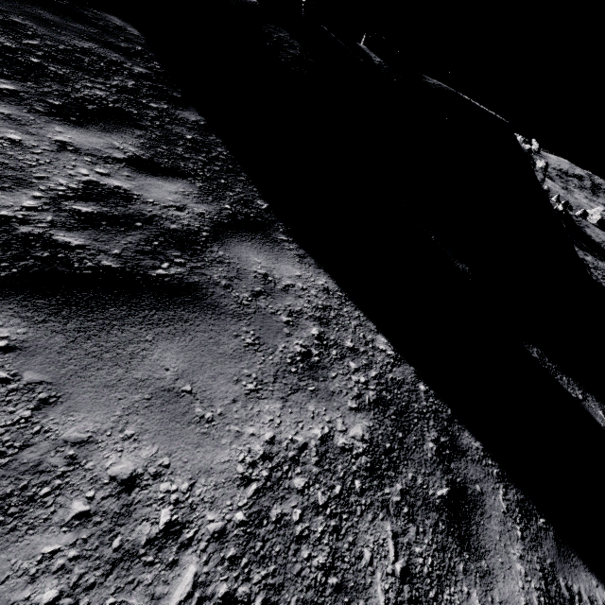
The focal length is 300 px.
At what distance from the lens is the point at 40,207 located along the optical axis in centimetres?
218

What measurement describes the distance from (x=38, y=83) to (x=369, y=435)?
16.2ft

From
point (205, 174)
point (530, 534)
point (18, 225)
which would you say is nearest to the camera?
point (18, 225)

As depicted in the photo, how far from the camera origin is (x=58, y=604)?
102cm

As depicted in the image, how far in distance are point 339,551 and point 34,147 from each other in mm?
3762

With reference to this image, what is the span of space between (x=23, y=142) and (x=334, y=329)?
3.14m

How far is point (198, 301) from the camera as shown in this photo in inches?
88.7

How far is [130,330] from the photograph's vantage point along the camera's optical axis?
6.03 feet

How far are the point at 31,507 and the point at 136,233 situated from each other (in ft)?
6.18

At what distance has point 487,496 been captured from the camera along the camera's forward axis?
2.24 m

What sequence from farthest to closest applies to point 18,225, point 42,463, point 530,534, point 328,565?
point 530,534 > point 18,225 > point 328,565 > point 42,463

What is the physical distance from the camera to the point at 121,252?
2.23 metres

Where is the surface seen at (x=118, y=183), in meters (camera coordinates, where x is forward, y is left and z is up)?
(2.80, 1.70, 1.10)

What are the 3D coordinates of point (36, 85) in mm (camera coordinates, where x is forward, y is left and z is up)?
(3330, 2929, 2388)

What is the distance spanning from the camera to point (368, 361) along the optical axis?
2.66 m

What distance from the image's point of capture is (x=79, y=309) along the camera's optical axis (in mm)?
1781

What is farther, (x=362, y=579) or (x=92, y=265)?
(x=92, y=265)

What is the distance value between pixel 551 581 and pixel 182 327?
9.74 ft

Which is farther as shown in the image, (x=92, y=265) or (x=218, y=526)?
(x=92, y=265)

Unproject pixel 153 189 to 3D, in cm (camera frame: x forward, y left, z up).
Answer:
(300, 147, 112)

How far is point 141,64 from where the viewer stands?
15.6 ft

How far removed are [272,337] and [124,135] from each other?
304cm

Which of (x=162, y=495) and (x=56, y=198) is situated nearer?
(x=162, y=495)
